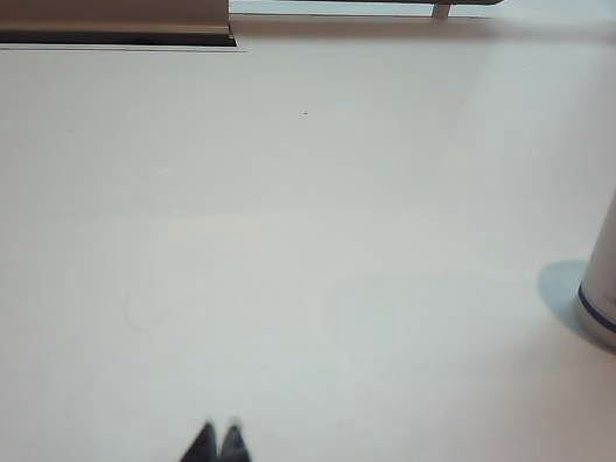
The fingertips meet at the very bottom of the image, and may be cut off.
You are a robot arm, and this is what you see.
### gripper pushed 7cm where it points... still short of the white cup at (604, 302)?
yes

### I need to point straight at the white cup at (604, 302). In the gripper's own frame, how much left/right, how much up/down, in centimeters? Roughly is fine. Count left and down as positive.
(-18, 9)

